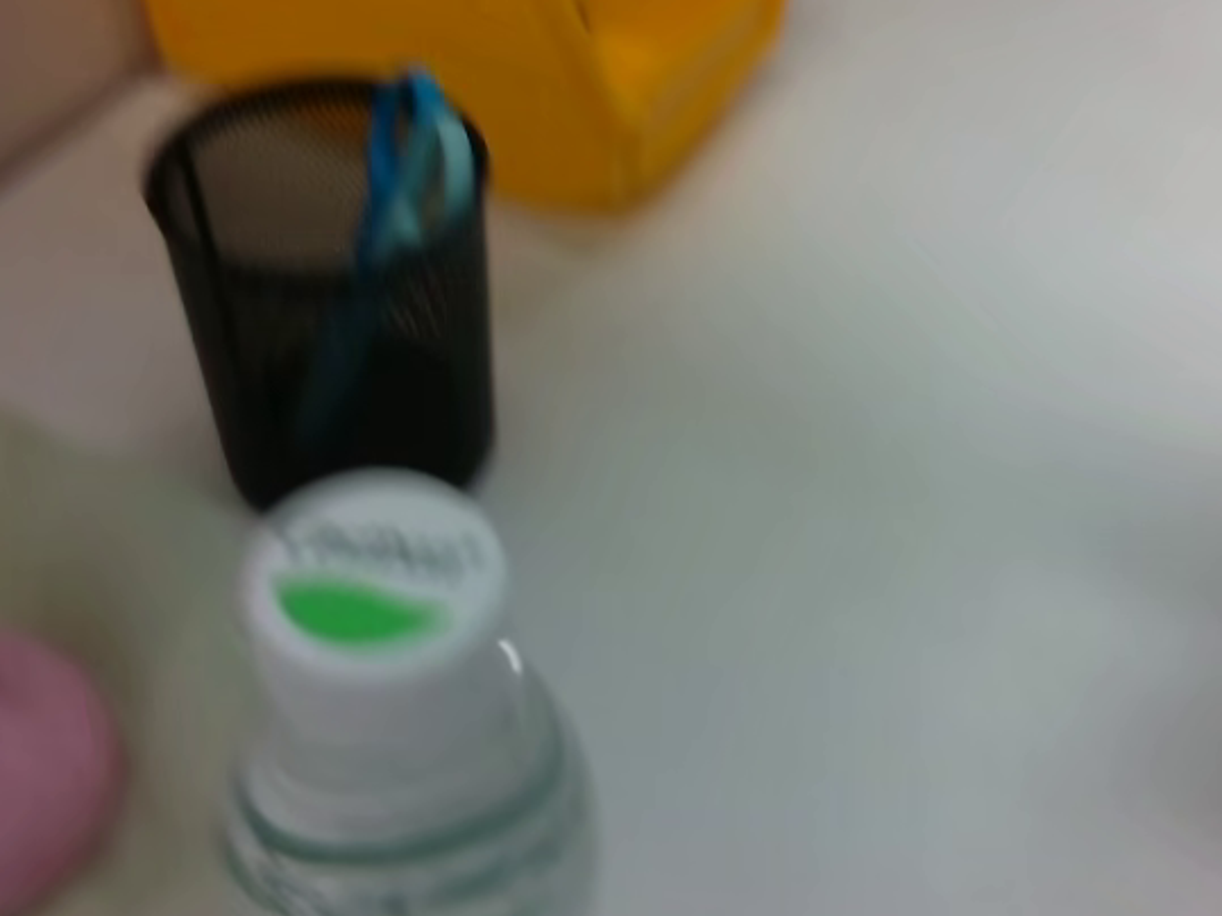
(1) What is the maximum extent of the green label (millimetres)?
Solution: 20
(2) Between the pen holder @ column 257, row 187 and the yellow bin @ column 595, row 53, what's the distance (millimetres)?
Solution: 115
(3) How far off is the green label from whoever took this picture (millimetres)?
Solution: 164
